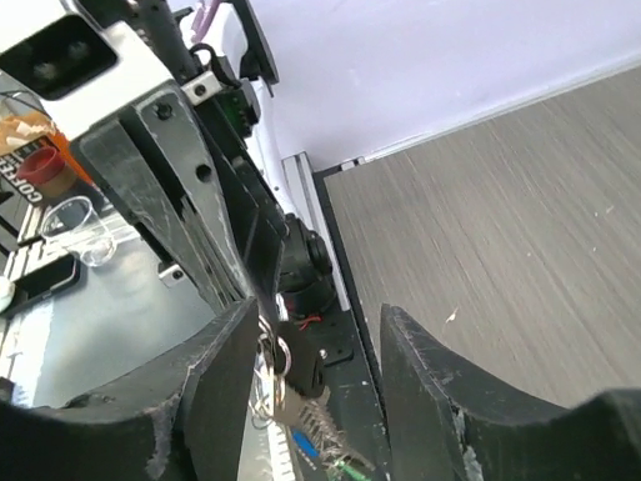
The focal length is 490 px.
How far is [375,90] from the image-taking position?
31.09 inches

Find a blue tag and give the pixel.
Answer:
(305, 445)

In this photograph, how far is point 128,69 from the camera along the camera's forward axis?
0.223 meters

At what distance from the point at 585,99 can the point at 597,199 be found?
0.207m

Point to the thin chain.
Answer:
(326, 426)

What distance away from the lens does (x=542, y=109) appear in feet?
2.459

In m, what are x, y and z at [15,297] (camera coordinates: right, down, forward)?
(-0.508, 0.096, 0.811)

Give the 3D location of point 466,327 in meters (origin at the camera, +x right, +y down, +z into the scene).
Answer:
(0.167, 0.100, 0.555)

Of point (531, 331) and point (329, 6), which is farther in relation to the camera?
point (329, 6)

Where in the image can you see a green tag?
(359, 476)

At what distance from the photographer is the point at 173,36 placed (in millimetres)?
293

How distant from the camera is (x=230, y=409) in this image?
111 millimetres

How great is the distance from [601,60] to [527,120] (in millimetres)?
216

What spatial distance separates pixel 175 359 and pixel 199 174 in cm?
14.0

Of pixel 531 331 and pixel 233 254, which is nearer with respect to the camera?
pixel 233 254

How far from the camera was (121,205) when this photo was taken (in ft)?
0.761

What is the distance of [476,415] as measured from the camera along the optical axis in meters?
0.064

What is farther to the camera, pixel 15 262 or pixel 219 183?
pixel 15 262

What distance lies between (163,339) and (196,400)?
2.083ft

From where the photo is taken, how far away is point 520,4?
728mm
